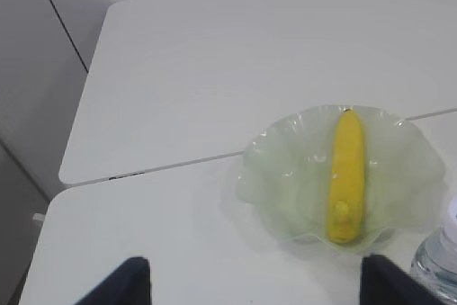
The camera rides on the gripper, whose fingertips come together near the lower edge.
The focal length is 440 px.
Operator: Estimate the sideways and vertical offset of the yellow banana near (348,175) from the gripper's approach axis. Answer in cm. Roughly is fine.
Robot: Right by 11 centimeters and down by 10 centimeters
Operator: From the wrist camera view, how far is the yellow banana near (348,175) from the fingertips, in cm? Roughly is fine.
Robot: 38 centimeters
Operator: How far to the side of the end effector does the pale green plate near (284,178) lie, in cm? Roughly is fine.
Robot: Right by 4 centimeters
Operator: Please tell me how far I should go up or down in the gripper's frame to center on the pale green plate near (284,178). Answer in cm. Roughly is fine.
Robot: Down by 13 centimeters
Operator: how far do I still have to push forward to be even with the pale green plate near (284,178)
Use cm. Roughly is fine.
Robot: 40 centimeters
